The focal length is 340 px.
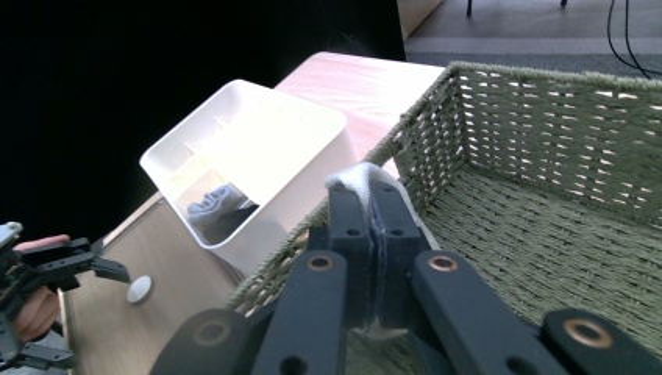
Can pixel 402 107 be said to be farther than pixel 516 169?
Yes

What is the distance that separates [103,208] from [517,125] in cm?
134.2

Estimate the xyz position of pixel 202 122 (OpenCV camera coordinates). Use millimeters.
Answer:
(-205, -101, 540)

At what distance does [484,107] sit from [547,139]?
54 mm

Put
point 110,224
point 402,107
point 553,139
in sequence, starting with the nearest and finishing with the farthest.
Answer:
point 553,139 < point 402,107 < point 110,224

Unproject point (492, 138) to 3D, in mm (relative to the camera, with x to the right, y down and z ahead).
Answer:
(144, -42, 299)

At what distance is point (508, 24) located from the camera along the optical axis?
1.57 meters

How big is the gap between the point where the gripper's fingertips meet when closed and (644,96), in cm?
20.2

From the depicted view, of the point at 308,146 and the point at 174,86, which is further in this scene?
the point at 174,86

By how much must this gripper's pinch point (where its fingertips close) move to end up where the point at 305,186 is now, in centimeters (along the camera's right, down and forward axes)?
(-3.4, -0.6, 23.2)

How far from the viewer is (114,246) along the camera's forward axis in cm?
52.0

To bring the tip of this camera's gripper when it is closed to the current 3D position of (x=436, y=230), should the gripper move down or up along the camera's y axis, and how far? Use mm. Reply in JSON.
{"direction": "down", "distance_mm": 34}

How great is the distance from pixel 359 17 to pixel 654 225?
137.7cm

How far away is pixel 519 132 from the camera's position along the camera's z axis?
276 mm

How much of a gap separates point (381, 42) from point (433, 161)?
1.28m

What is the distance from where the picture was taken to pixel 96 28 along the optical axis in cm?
102.3

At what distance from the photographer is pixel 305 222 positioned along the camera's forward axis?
0.23 meters

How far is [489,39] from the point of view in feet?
5.14

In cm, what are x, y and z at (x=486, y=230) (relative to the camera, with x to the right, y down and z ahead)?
(13.5, 3.8, 29.3)

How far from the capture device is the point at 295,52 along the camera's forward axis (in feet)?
4.97

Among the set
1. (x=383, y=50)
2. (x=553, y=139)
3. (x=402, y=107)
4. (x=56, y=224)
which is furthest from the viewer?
(x=383, y=50)

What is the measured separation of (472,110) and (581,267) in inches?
5.79

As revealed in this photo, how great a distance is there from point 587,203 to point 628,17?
5.045ft

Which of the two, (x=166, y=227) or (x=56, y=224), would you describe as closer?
(x=166, y=227)

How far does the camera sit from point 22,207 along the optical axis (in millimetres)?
1046

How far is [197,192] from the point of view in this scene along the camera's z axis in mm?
454

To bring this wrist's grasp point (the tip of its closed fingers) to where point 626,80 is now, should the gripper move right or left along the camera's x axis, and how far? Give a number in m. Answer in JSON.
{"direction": "right", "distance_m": 0.165}
